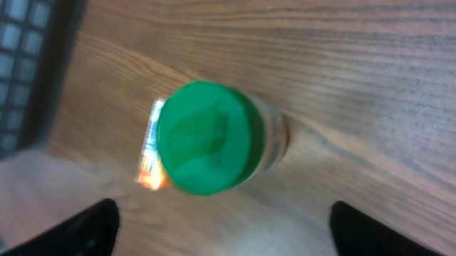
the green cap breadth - 6.5 centimetres
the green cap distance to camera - 12.5 centimetres
